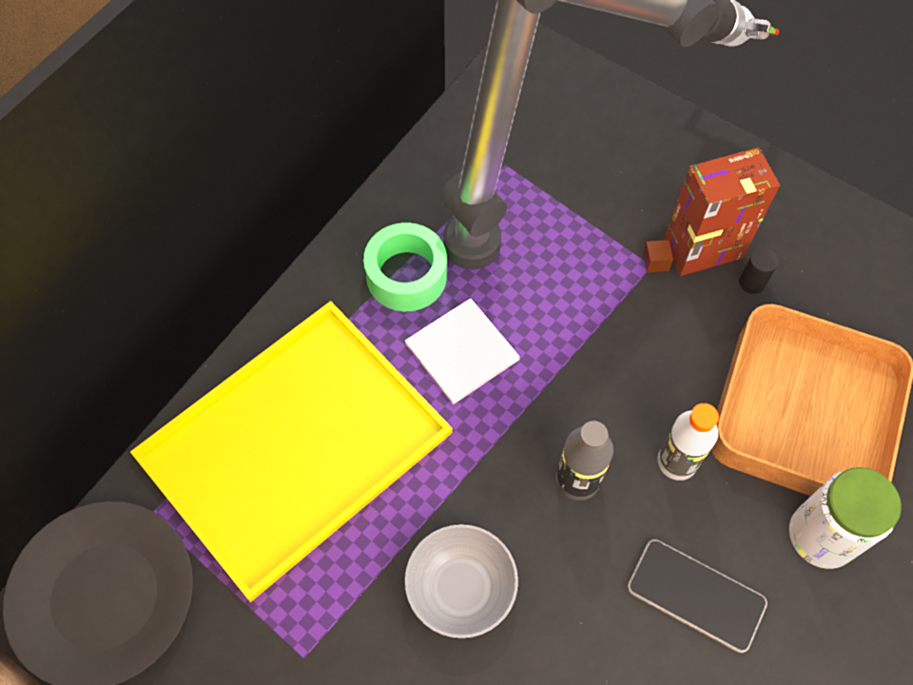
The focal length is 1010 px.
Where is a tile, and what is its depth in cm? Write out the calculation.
Position in the image: (461, 350)
Edges: (428, 372), (495, 328)
Apparent span = sqrt((495 - 428)^2 + (372 - 328)^2) = 80 px
Actual span ≈ 10.8 cm
Distance from the camera = focal length * actual span / apparent span = 1010 * 10.8 / 80 = 136.3 cm
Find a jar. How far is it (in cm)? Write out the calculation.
Position in the image: (845, 518)
Edges: (822, 485), (866, 549)
Apparent span = sqrt((866 - 822)^2 + (549 - 485)^2) = 78 px
Actual span ≈ 8.2 cm
Distance from the camera = focal length * actual span / apparent span = 1010 * 8.2 / 78 = 106.2 cm
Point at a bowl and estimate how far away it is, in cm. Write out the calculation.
Position in the image: (461, 581)
Edges: (421, 541), (501, 621)
Apparent span = sqrt((501 - 421)^2 + (621 - 541)^2) = 113 px
Actual span ≈ 12.9 cm
Distance from the camera = focal length * actual span / apparent span = 1010 * 12.9 / 113 = 115.3 cm
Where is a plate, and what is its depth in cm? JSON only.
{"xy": [97, 595], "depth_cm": 119.1}
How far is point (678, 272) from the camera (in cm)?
139.1
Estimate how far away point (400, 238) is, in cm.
137.0
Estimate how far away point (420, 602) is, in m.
1.175
